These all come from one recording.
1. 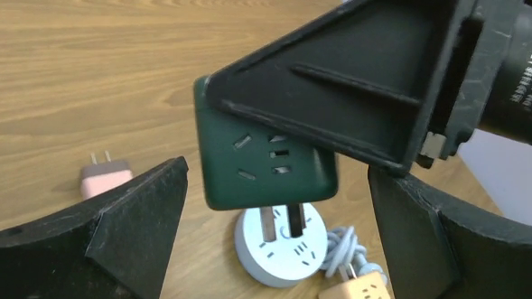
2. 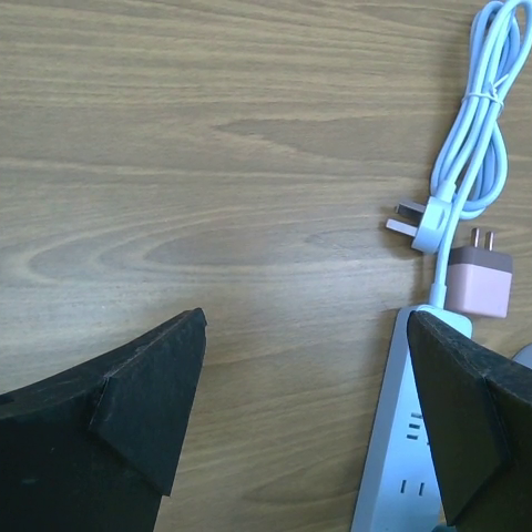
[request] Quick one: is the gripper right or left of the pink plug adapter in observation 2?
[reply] left
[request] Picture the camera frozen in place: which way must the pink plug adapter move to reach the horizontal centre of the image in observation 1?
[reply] right
